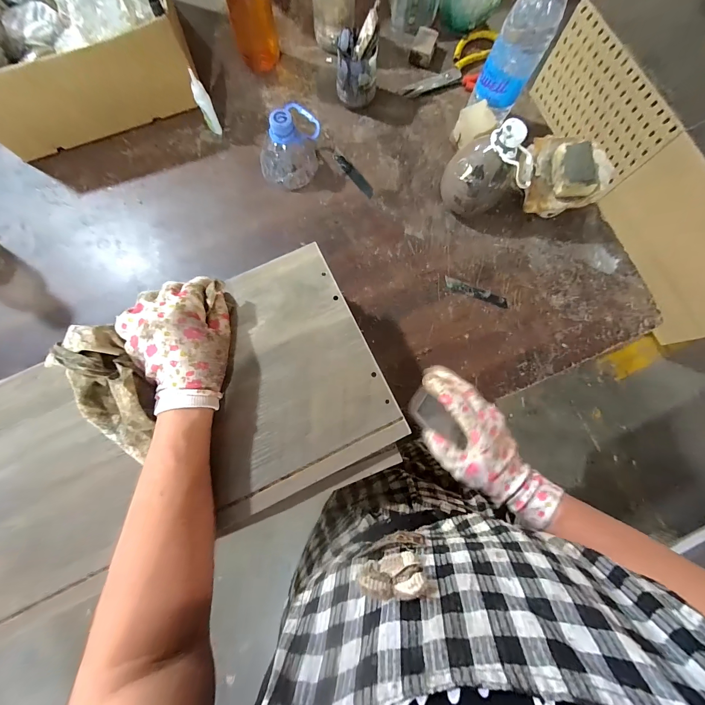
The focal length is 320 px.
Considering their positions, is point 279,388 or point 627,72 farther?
point 627,72

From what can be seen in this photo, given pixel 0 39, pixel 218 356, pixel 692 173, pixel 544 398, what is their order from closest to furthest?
pixel 218 356
pixel 0 39
pixel 692 173
pixel 544 398

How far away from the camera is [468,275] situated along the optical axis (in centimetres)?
48.9

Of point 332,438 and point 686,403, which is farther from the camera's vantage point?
point 686,403

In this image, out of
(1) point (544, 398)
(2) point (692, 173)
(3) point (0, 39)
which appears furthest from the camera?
(1) point (544, 398)

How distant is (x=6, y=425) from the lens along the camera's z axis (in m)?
0.330

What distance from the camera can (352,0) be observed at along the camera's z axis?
497 millimetres

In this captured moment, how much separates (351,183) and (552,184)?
0.957ft

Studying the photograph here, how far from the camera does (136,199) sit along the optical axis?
503mm

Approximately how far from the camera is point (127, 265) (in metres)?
0.473

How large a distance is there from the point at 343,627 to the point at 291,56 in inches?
29.83

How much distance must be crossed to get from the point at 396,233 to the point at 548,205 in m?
0.214

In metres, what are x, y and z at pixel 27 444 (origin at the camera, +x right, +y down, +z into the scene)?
(-0.329, 0.093, 0.323)

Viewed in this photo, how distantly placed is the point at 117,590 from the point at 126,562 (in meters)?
0.018

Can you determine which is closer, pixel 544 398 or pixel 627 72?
pixel 627 72

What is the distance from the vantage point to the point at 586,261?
0.495 metres

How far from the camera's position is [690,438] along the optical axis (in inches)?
48.09

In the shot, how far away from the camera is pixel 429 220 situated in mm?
498

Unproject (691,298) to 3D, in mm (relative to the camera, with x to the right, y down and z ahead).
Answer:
(1060, -168, 998)

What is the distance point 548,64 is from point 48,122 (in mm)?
1411

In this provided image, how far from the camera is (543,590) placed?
0.192 metres

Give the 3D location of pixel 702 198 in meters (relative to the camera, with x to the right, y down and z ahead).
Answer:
(0.964, -0.425, 0.879)
